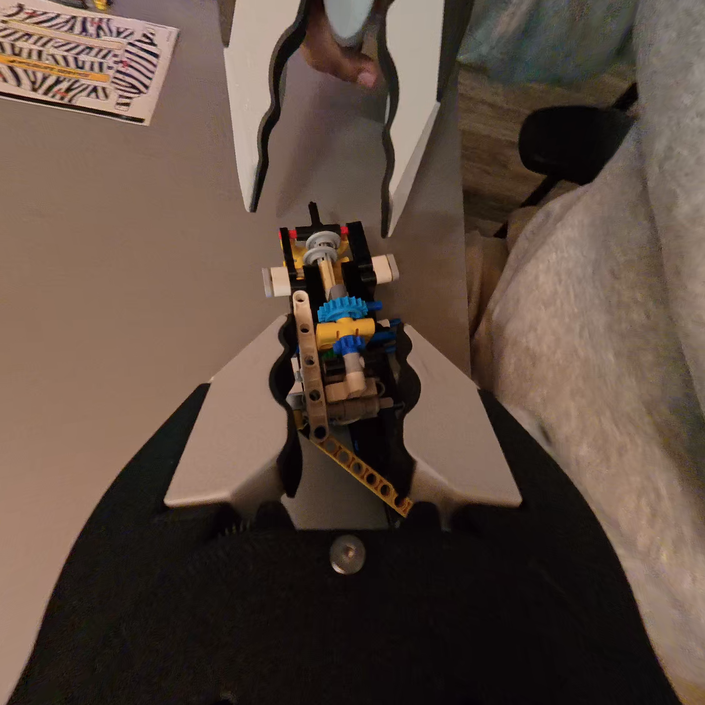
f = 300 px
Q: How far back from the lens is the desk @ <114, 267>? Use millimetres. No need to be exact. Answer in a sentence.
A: The camera is 171 mm from the desk @ <114, 267>.
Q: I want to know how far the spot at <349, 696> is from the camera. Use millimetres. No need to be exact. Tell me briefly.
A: Roughly 37 mm from the viewpoint.
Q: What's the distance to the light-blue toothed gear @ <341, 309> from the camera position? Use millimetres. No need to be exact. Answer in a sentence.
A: It's 122 mm away.
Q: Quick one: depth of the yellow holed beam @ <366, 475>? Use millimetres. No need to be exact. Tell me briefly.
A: 132 mm from the camera.
